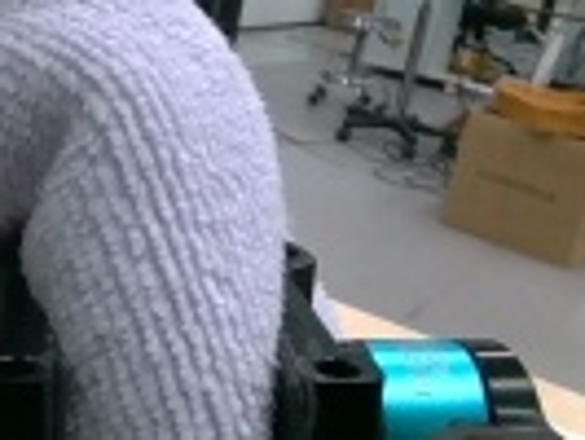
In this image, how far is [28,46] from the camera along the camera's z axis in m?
0.083

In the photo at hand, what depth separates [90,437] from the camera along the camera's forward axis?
78 millimetres

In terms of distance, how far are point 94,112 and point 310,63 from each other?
16.377 feet

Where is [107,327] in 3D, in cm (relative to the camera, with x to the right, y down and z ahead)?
(-1.5, 0.9, 7.9)

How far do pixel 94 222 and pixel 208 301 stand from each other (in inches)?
0.46

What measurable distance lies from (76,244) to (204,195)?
0.039 ft

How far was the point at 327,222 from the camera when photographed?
2995 millimetres

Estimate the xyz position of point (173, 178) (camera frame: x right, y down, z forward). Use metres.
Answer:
(-0.010, -0.004, 0.083)

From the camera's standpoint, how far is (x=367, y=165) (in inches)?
145.69

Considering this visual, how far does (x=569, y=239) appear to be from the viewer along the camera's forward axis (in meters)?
2.991

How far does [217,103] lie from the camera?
0.292 ft

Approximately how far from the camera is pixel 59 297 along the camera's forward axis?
0.080 metres

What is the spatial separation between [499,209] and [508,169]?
12.2cm

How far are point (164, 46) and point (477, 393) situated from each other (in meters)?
0.041

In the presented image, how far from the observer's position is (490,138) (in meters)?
3.060

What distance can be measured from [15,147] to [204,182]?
17 millimetres

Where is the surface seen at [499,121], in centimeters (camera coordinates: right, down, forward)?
(57.0, -28.5, 303.3)

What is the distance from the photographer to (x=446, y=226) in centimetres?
316.2
